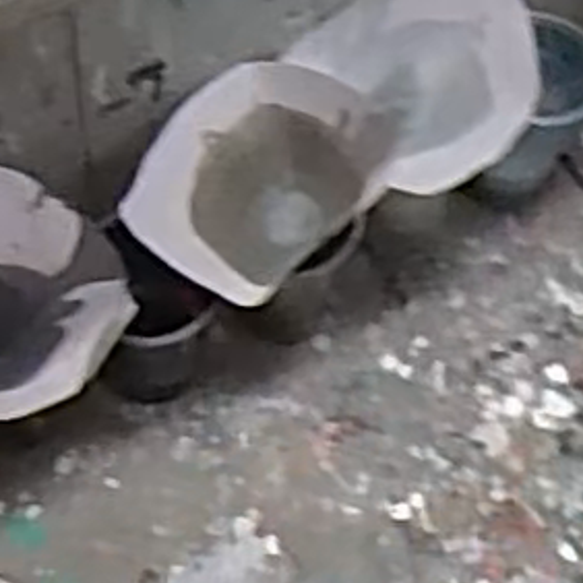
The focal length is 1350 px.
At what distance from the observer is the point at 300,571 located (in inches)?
26.56

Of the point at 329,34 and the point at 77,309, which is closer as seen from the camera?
the point at 77,309

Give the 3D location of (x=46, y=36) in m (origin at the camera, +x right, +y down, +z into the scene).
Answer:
(-0.106, -0.111, 0.576)

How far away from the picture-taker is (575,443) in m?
0.72

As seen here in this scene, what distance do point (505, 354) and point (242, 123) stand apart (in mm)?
195

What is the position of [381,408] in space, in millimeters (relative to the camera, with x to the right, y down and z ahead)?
(47, 61, 720)

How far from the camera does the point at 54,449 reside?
2.265 ft

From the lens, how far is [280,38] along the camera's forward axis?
65.7 centimetres

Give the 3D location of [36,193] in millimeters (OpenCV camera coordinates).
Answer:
(-119, -46, 621)

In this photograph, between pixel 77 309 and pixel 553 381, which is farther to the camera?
pixel 553 381

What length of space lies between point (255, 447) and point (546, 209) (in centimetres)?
22.0

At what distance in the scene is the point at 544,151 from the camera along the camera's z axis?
77.9 centimetres

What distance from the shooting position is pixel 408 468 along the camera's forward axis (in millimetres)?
705

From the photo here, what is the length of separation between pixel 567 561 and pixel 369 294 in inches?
6.78

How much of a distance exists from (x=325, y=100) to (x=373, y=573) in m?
0.23

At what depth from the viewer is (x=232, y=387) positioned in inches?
28.38

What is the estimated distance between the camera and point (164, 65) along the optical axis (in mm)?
625

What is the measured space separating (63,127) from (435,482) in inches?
10.32

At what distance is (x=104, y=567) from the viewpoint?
26.20 inches

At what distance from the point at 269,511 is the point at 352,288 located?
13.5 centimetres
